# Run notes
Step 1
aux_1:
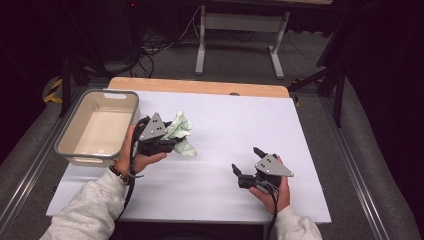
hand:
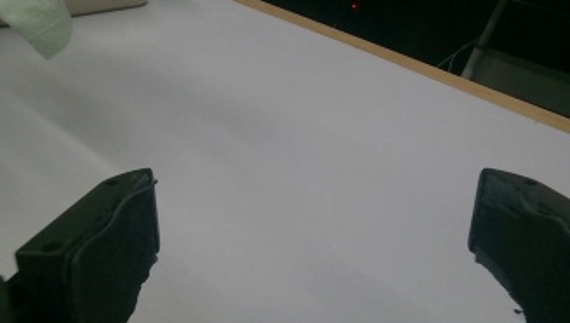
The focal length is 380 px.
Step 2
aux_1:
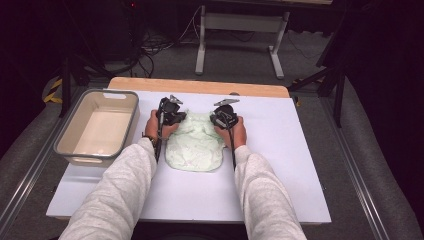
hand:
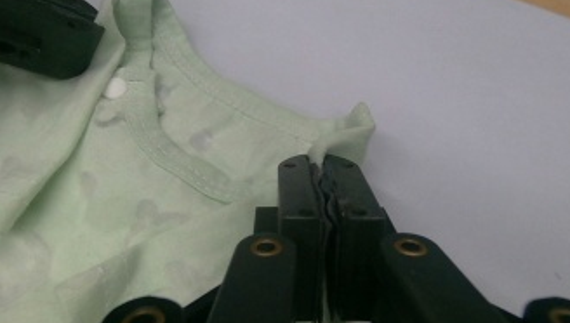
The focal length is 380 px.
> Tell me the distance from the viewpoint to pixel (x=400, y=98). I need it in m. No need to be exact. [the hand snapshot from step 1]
0.35 meters
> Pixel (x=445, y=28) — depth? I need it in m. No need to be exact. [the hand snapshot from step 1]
1.62 meters
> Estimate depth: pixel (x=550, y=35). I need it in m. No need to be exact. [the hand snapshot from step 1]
1.42 meters
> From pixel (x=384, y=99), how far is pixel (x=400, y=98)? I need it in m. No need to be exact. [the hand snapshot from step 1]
0.02 meters
